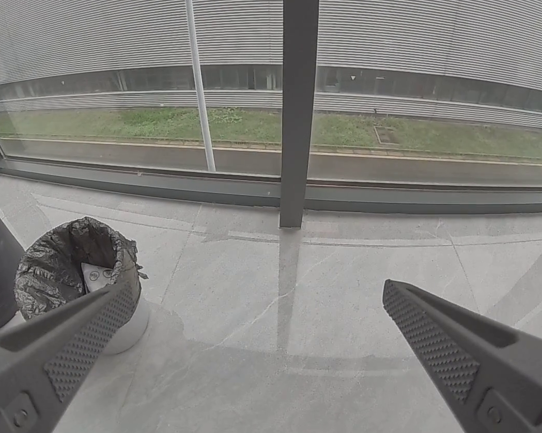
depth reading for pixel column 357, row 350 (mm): 571
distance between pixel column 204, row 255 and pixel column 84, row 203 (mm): 531
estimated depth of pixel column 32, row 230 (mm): 757
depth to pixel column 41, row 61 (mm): 619
